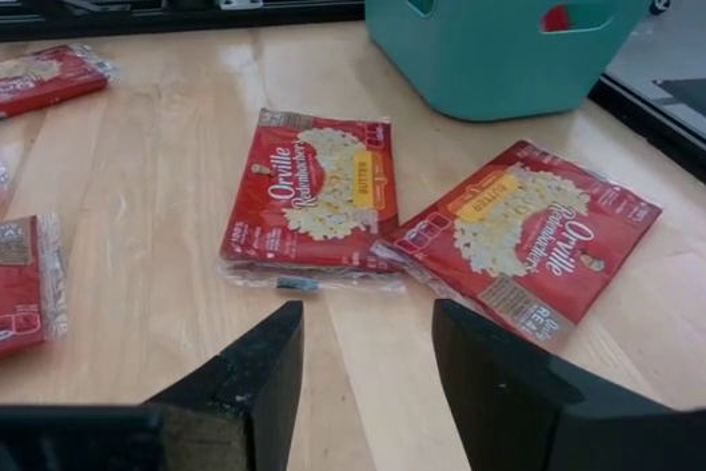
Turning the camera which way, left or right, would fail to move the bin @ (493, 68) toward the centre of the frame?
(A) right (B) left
B

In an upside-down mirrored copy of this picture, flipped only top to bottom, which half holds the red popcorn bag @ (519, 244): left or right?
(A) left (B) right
B

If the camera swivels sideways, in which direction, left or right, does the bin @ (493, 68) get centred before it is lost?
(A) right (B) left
A

